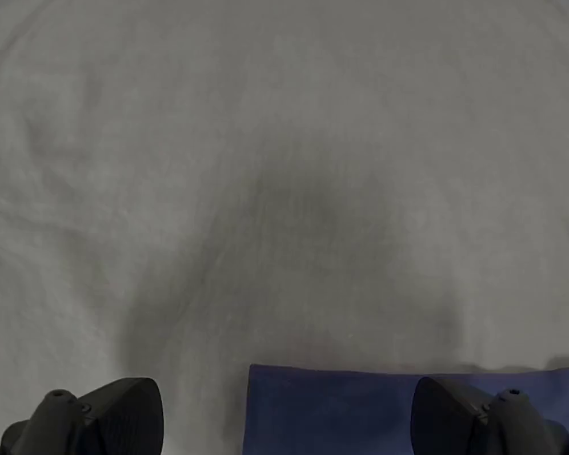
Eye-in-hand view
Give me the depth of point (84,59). 23.0 cm
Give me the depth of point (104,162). 17.3 cm
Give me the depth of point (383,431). 11.1 cm
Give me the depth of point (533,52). 26.3 cm
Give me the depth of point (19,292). 13.5 cm
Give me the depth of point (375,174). 16.8 cm
